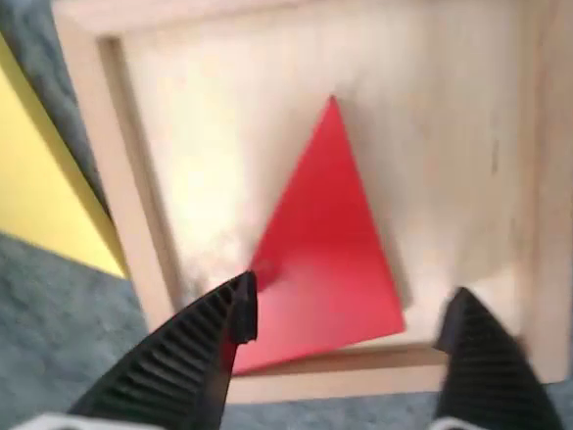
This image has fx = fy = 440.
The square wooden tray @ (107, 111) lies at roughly 11.9 centimetres from the camera.
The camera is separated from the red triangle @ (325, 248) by 13.1 centimetres.
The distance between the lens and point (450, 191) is 12.4 centimetres.
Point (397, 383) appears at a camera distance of 14.7 centimetres.
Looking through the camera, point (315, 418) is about 15.6 centimetres away.
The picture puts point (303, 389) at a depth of 15.2 centimetres.
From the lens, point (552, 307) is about 13.2 centimetres away.
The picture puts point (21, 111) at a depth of 12.1 centimetres.
